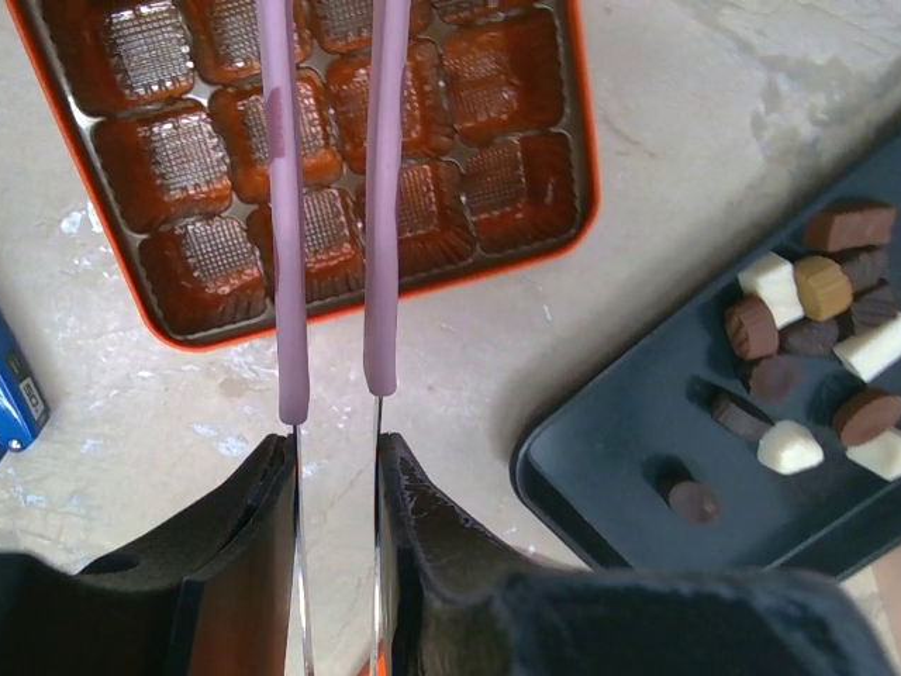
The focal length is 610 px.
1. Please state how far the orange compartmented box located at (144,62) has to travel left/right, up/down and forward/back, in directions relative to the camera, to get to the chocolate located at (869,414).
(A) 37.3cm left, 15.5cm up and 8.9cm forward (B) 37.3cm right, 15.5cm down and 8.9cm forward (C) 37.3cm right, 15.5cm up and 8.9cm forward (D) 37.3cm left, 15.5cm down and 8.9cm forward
B
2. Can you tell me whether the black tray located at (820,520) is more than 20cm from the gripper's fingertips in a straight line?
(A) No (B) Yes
B
